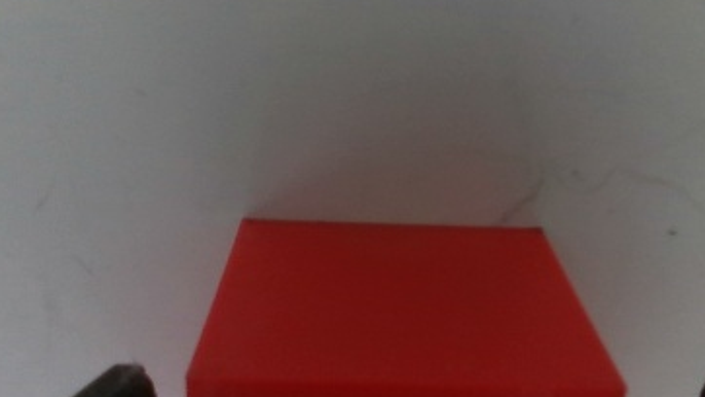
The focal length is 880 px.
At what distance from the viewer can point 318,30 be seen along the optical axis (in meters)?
0.132

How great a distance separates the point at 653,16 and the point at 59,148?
94 mm

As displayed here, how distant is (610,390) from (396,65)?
5.8 centimetres

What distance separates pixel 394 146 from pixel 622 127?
0.035 meters

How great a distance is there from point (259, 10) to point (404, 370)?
6.0cm

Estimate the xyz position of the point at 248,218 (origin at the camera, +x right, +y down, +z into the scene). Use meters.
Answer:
(-0.017, 0.003, 0.142)

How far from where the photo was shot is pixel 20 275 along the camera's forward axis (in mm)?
146

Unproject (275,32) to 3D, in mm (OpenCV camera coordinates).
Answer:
(-11, -25, 132)

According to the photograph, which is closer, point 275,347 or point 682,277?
point 275,347

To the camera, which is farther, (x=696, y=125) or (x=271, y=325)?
(x=696, y=125)

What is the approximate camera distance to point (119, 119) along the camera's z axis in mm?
139

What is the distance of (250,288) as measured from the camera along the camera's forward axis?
119mm

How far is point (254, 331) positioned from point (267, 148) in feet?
0.125

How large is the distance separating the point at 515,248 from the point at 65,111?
0.240ft

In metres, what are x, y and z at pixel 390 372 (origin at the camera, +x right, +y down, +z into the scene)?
(0.004, 0.020, 0.101)

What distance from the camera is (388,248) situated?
0.439 ft

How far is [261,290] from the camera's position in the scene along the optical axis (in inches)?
4.67

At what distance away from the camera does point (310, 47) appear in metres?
0.133

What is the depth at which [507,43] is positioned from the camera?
0.432 ft

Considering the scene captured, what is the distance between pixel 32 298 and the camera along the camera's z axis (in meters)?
0.147
